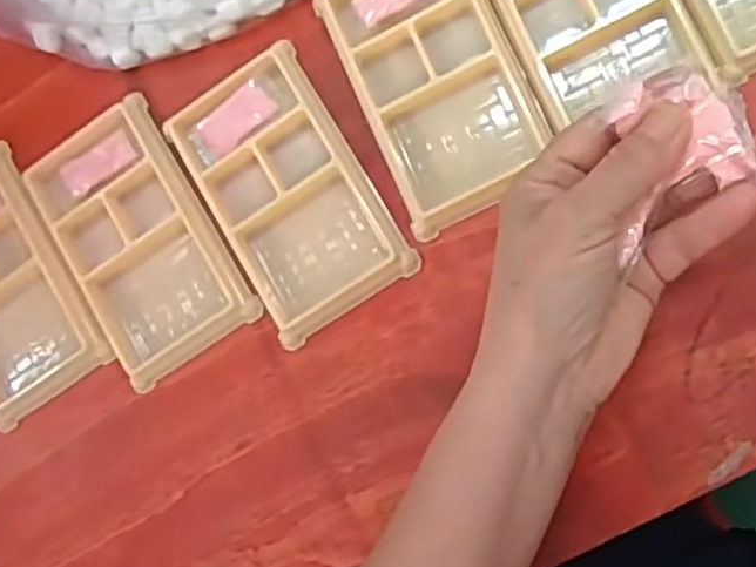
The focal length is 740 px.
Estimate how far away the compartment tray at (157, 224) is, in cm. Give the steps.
Edges: (77, 132), (201, 352)
True size ≈ 13.2 cm
Size in pixels = √((201 - 77)² + (352 - 132)²) = 253 px
Depth = focal length × true size / size in pixels = 740 × 13.2 / 253 = 38.6 cm
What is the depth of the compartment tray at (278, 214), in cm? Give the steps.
Edges: (221, 81), (356, 306)
True size ≈ 13.2 cm
Size in pixels = √((356 - 221)² + (306 - 81)²) = 262 px
Depth = focal length × true size / size in pixels = 740 × 13.2 / 262 = 37.3 cm
